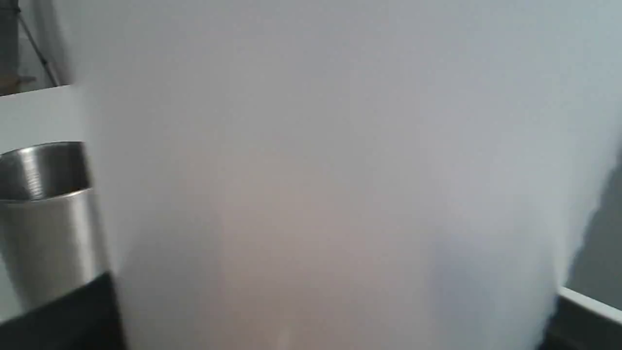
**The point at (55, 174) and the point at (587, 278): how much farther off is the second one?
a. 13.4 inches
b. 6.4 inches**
b

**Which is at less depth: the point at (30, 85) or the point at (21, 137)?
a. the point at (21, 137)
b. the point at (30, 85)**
a

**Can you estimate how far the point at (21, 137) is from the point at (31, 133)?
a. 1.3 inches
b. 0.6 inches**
b

